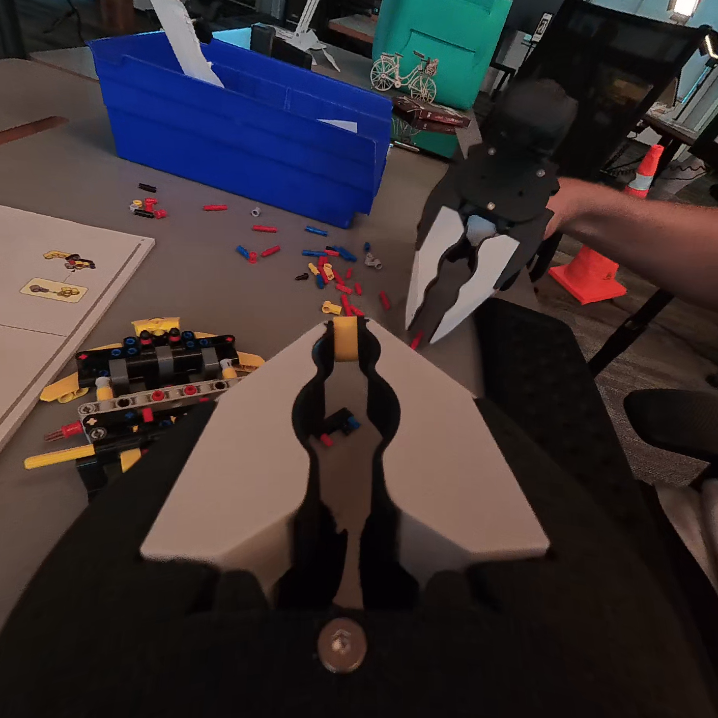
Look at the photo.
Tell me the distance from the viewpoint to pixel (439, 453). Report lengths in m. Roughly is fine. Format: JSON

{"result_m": 0.08}

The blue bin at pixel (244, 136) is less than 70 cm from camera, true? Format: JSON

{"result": true}

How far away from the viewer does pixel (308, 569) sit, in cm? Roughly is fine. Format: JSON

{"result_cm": 20}

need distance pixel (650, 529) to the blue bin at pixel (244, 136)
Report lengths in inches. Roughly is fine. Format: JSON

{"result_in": 18}

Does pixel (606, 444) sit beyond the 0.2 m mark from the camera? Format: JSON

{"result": true}

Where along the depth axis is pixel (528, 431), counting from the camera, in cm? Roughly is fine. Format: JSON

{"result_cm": 28}

